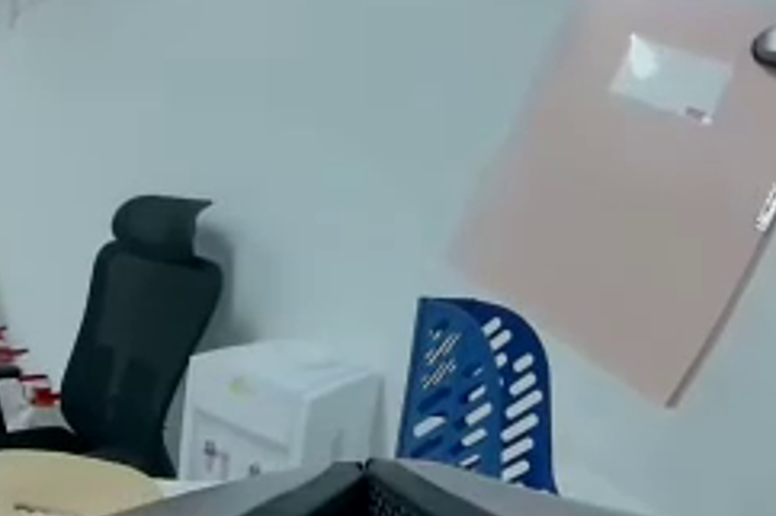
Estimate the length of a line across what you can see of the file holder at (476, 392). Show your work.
True span ≈ 14.3 cm
Edge pixels: (408, 380), (551, 401)
Span in the image = √((551 − 408)² + (401 − 380)²) = 145 px
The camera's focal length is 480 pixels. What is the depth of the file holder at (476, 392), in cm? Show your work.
Distance = focal length × true span / span in the image = 480 × 14.3 / 145 = 47.3 cm
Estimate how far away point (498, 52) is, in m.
1.02
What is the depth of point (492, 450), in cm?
43.4
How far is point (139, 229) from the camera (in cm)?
126.4
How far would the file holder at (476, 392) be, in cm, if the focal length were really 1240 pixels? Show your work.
Distance = focal length × true span / span in the image = 1240 × 14.3 / 145 = 122.3 cm
